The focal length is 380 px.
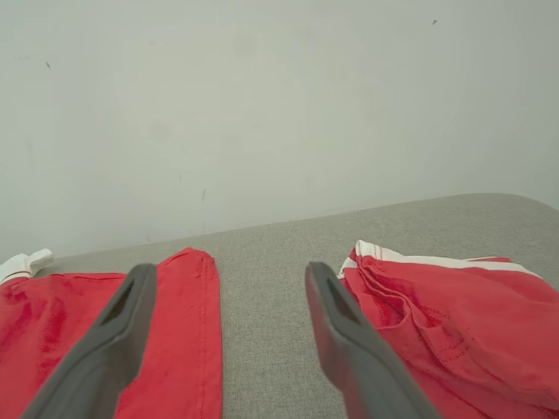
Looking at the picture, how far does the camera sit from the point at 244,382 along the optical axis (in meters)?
0.242

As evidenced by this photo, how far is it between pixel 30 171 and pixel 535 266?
68.1cm

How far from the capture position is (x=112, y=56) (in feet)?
1.732

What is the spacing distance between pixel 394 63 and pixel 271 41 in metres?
0.179

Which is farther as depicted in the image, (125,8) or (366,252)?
(125,8)

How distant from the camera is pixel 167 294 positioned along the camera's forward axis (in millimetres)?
325

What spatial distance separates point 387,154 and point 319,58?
183mm

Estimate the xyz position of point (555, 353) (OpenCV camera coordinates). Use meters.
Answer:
(0.144, 0.075, 0.201)

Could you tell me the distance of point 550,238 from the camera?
0.386 metres

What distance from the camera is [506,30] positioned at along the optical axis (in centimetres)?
56.5

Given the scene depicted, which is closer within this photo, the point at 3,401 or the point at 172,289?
the point at 3,401

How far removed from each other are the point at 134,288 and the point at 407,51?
0.575 meters

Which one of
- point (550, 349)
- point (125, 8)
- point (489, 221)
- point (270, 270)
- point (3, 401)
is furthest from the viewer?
point (125, 8)

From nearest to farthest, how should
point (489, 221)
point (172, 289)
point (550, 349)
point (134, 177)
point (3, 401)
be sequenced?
point (550, 349)
point (3, 401)
point (172, 289)
point (489, 221)
point (134, 177)

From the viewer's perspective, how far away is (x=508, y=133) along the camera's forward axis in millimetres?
622

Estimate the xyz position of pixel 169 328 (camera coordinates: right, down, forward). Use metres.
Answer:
(-0.088, 0.096, 0.289)

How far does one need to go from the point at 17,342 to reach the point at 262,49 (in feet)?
1.539

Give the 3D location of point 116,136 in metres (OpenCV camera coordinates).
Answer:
(-0.254, -0.115, 0.569)

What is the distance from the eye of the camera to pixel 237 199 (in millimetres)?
627

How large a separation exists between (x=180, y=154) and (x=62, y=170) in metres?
0.199

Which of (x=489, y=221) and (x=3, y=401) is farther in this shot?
(x=489, y=221)

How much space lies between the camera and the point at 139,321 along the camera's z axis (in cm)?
8.4

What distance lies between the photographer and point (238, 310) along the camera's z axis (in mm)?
309
